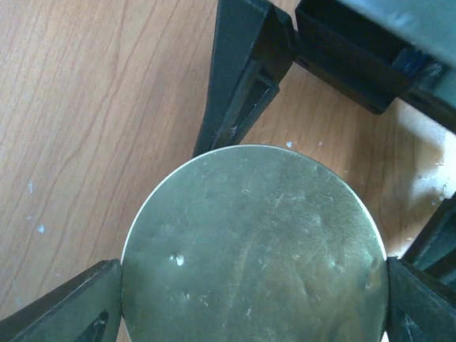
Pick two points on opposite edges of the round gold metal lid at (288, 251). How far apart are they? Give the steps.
Actual size ≈ 7.9 cm
Edges: (124, 251), (384, 251)
Apparent size = 384 − 124 = 260 px
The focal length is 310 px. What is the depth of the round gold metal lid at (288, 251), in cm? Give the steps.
Distance = focal length × actual size / apparent size = 310 × 7.9 / 260 = 9.4 cm
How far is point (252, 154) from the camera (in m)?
0.099
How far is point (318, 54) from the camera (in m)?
0.133
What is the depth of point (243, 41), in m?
0.102
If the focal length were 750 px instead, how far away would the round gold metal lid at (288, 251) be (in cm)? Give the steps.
Distance = focal length × actual size / apparent size = 750 × 7.9 / 260 = 22.8 cm
